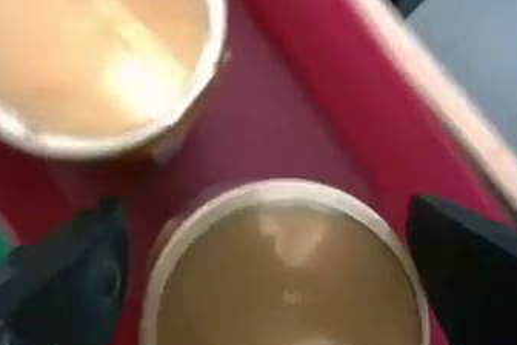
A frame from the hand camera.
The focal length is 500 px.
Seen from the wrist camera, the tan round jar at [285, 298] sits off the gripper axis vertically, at 0.007 meters down.
